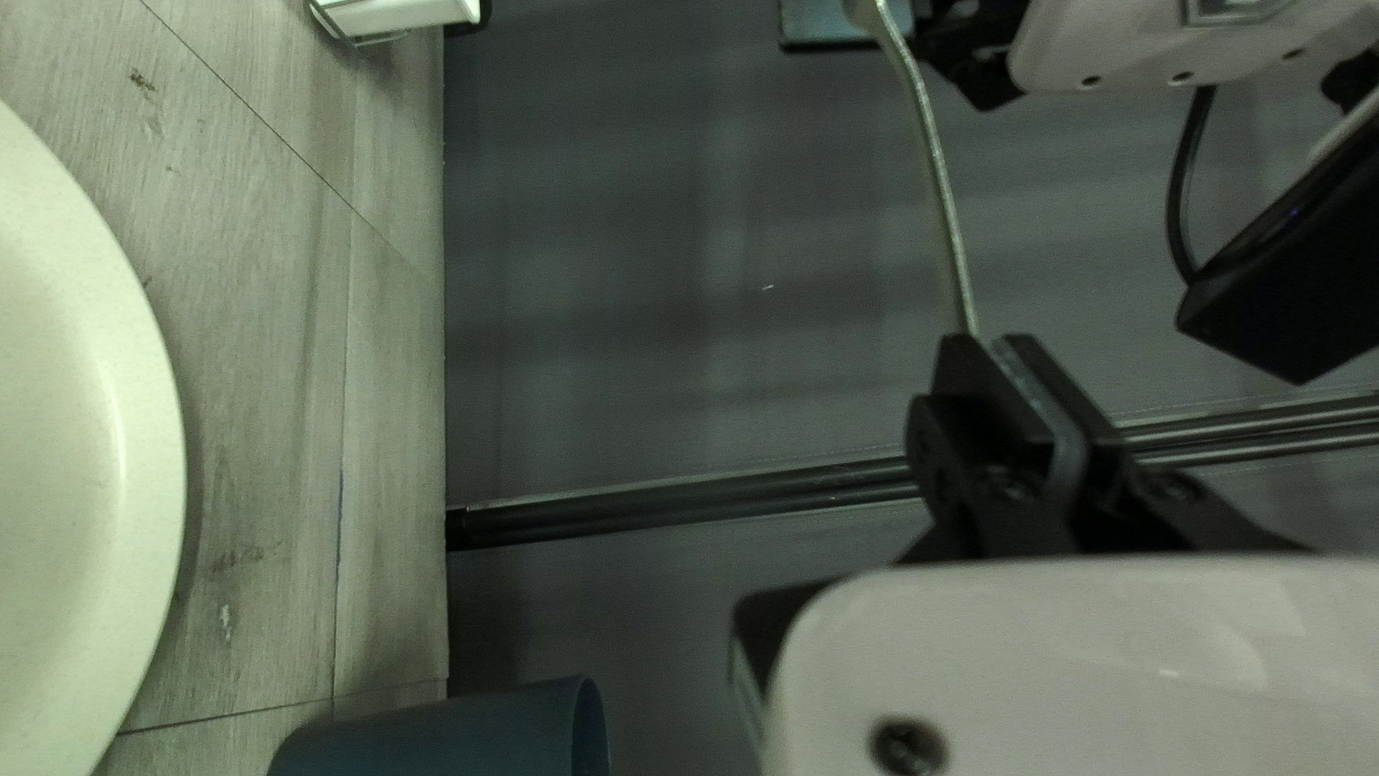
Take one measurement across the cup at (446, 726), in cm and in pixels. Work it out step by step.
Actual size: about 14.9 cm
Endpoints: (309, 726), (604, 726)
Size in the image = 604 - 309 = 295 px
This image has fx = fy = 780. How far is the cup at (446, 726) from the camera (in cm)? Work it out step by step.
Depth = focal length * actual size / size in the image = 780 * 14.9 / 295 = 39.4 cm
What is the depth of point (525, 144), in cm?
75.8
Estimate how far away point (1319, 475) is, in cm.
63.0
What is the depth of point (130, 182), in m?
0.330
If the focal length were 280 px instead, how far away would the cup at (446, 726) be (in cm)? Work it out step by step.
Depth = focal length * actual size / size in the image = 280 * 14.9 / 295 = 14.1 cm
